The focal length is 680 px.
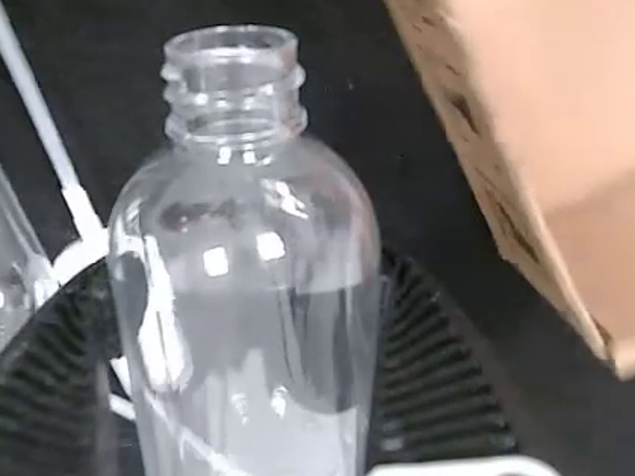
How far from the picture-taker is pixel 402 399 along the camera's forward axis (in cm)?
10.2

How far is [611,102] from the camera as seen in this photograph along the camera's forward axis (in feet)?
0.58

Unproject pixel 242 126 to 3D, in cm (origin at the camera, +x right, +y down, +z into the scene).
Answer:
(-1.2, -1.8, 11.2)

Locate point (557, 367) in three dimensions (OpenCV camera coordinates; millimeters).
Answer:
(70, 38, 212)

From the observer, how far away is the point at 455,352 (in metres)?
0.11

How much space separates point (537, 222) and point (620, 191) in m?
0.06

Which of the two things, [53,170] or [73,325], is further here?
[53,170]

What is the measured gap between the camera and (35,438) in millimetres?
89

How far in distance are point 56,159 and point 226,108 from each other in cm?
6.8

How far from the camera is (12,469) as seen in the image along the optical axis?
3.31 inches

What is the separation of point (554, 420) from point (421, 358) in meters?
0.13

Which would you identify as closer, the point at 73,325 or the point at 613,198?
the point at 73,325

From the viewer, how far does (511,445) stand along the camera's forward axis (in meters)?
0.09

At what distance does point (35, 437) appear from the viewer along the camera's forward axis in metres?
0.09

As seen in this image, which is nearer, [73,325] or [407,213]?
[73,325]

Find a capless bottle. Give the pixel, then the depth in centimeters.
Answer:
[241,192], 11.2 centimeters

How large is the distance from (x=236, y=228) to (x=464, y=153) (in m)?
0.08

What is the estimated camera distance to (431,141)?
17.5cm
